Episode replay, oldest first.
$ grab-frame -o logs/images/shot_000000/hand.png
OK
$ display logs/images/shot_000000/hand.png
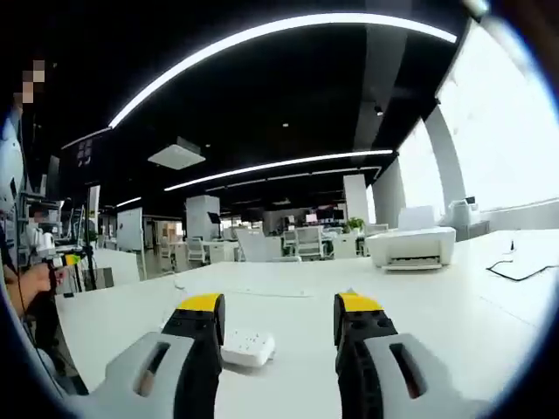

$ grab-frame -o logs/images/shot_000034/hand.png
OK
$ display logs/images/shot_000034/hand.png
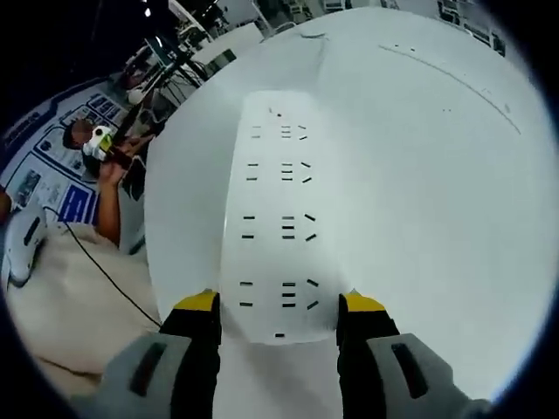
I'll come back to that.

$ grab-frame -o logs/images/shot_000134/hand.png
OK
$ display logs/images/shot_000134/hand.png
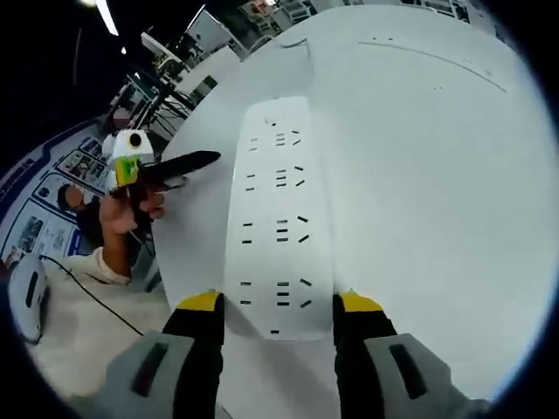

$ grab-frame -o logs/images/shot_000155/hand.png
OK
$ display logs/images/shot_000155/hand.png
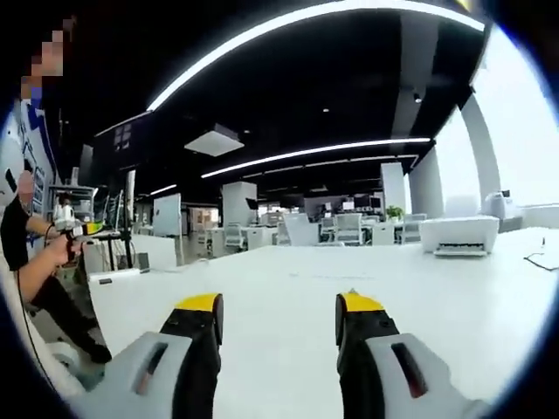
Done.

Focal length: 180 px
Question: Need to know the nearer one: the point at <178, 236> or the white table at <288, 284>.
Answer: white table at <288, 284>

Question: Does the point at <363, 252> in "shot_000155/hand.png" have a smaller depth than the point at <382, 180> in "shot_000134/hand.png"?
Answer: No

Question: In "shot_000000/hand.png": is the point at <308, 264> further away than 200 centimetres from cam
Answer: No

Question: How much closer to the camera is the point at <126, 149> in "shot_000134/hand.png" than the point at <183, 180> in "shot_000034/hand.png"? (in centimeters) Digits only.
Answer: 8.3

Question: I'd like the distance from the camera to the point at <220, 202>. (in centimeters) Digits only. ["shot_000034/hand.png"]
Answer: 20.9

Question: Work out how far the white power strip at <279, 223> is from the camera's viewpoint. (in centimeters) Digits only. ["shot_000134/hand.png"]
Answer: 12.3

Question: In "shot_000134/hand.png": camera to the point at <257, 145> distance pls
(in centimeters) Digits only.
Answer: 15.6

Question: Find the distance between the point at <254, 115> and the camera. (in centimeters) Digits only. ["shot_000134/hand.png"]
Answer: 17.6

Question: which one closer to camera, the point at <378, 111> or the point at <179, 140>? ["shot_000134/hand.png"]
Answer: point at <378, 111>

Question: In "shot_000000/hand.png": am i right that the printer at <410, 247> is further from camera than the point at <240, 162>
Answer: No

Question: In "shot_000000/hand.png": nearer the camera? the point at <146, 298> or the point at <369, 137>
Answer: point at <146, 298>

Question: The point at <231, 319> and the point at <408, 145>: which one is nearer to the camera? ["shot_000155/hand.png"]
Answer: point at <231, 319>

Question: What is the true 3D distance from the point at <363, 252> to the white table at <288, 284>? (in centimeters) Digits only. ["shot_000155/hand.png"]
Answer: 55.5

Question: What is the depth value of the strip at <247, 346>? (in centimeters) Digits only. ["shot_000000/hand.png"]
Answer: 21.7

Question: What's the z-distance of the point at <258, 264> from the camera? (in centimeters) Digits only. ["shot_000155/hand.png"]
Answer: 79.9

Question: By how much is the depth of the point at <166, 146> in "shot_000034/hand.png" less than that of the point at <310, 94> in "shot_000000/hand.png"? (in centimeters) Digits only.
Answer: 181.3

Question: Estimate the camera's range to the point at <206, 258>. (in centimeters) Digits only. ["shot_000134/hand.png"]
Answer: 20.9

